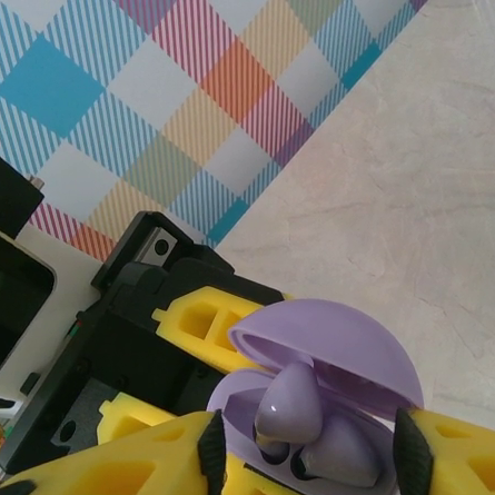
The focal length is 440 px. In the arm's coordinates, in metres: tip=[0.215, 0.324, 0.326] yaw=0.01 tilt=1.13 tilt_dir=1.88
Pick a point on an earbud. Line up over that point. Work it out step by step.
Earbud: at (342, 456)
Spot straight below the gripper: (315, 435)
Offset right in the image: about 0.001 m
Offset up in the image: about -0.003 m
Image right, in the arm's axes = (cos(yaw), sin(yaw)) = (cos(0.01), sin(0.01)) = (1.000, 0.010)
Image up, in the arm's axes = (-sin(yaw), cos(yaw)) = (-0.010, 1.000)
Move = offset right * image right + offset up * image up = 0.001 * (1.000, 0.010) + (-0.003) * (-0.010, 1.000) = (0.001, -0.003) m
New position = tip + move = (0.215, 0.324) + (0.001, -0.003) = (0.216, 0.321) m
Distance to move = sqrt(0.001^2 + (-0.003)^2) = 0.003 m
Already lined up (within 0.02 m)? 0.003 < 0.02, so yes
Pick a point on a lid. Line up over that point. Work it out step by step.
Lid: at (358, 360)
Spot straight below the gripper: (315, 435)
Offset right in the image: about 0.012 m
Offset up in the image: about 0.014 m
Image right, in the arm's axes = (cos(yaw), sin(yaw)) = (cos(0.01), sin(0.01)) = (1.000, 0.010)
Image up, in the arm's axes = (-sin(yaw), cos(yaw)) = (-0.010, 1.000)
Move = offset right * image right + offset up * image up = 0.012 * (1.000, 0.010) + 0.014 * (-0.010, 1.000) = (0.012, 0.014) m
New position = tip + move = (0.215, 0.324) + (0.012, 0.014) = (0.227, 0.338) m
Distance to move = sqrt(0.012^2 + 0.014^2) = 0.018 m
Already lined up (within 0.02 m)? 0.018 < 0.02, so yes
